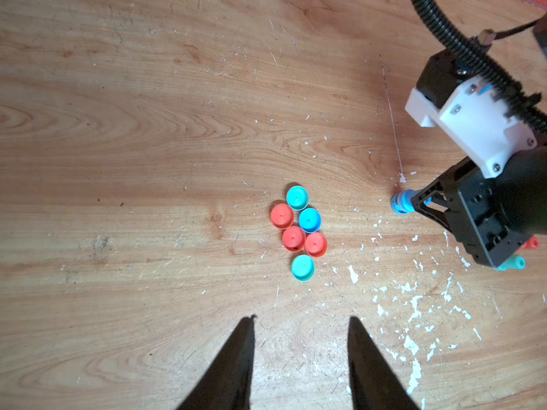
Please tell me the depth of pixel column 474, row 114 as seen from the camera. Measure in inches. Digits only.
6.3
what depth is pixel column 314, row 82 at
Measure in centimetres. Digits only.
28.9
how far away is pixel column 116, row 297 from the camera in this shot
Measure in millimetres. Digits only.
227
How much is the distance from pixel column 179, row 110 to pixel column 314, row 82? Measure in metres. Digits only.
0.164
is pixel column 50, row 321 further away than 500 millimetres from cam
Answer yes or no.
No.
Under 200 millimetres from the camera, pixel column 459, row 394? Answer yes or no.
No.
